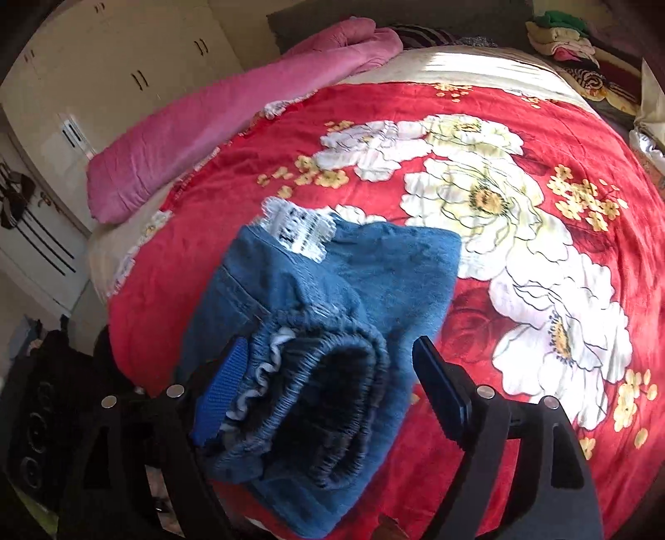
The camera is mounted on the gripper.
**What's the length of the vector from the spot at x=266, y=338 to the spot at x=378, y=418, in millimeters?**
Close to 75mm.

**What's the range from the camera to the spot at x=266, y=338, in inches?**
4.7in or so.

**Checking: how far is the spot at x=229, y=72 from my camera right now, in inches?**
The spot at x=229, y=72 sits about 80.6in away.

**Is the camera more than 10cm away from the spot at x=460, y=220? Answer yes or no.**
yes

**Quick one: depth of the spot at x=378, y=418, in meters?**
Its depth is about 0.122m.

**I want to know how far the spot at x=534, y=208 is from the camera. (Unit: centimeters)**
Its depth is about 17.8cm.

